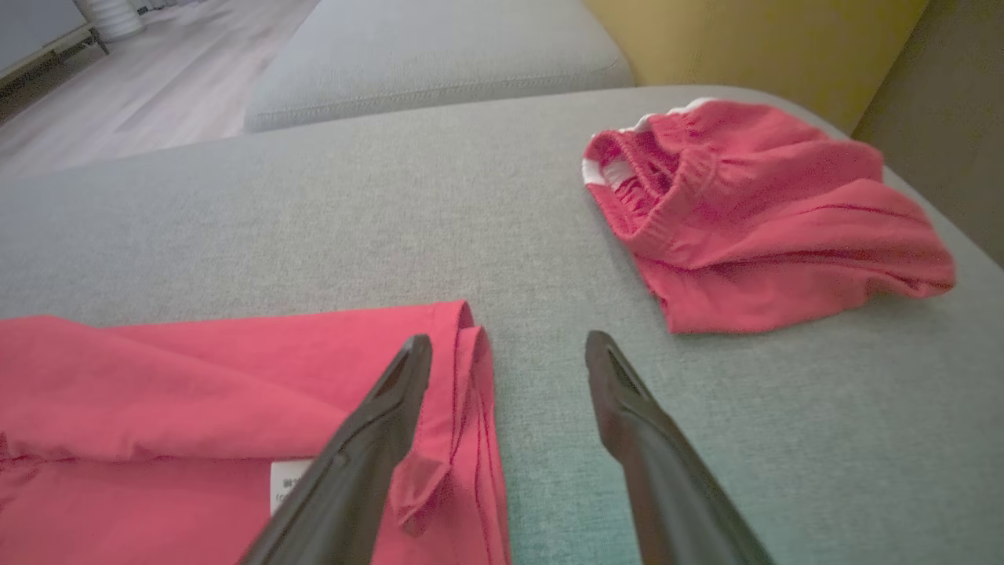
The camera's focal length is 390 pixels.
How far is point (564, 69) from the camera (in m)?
0.494
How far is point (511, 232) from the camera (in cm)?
22.8
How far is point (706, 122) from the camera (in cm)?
21.7
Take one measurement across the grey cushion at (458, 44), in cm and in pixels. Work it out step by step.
Actual size ≈ 49.4 cm
Opposite edges: (267, 68), (601, 27)
Size in the image = √((601 - 267)² + (68 - 27)²) = 337 px
